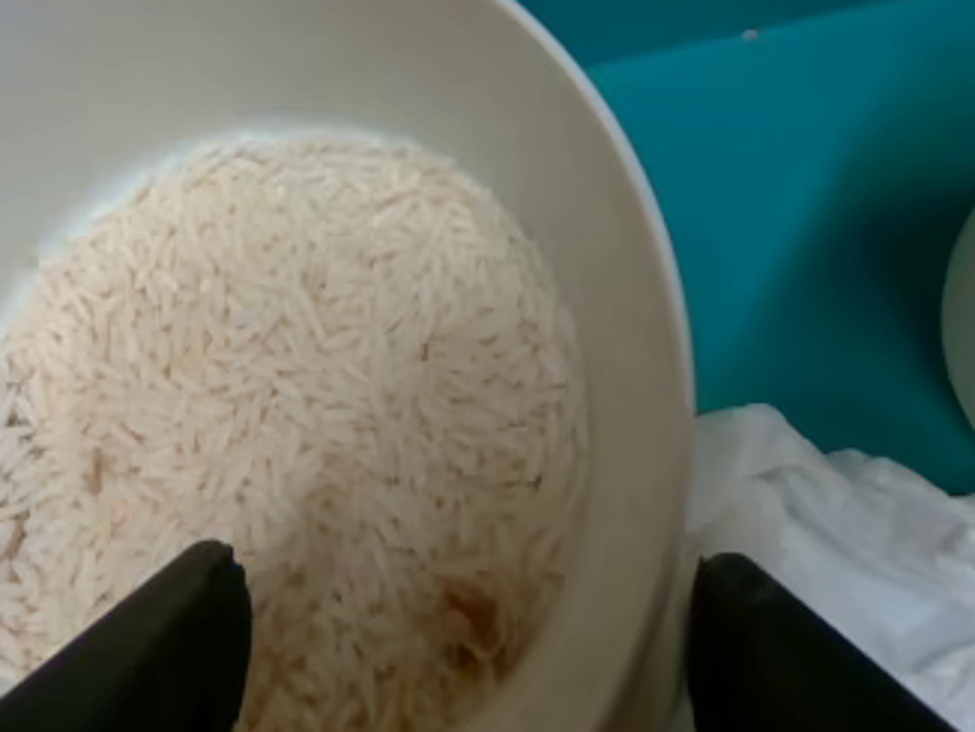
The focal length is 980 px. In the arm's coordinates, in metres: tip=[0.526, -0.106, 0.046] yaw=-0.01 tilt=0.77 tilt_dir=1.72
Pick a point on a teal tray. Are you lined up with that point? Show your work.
Teal tray: at (817, 28)
Spot straight below the gripper: (493, 586)
Error right in the picture ≈ 0.049 m
Error up in the picture ≈ 0.082 m
Picture right, in the arm's axes = (cos(yaw), sin(yaw)) = (cos(-0.01), sin(-0.01)) = (1.000, -0.010)
Picture up, in the arm's axes = (-sin(yaw), cos(yaw)) = (0.010, 1.000)
Move = error right · picture right + error up · picture up = 0.049 · (1.000, -0.010) + 0.082 · (0.010, 1.000) = (0.050, 0.082) m
Target = tip + move = (0.526, -0.106) + (0.050, 0.082) = (0.576, -0.024) m
Length of the move = √(0.050² + 0.082²) = 0.096 m
Lined up (within 0.02 m)? 0.096 ≥ 0.02, so no
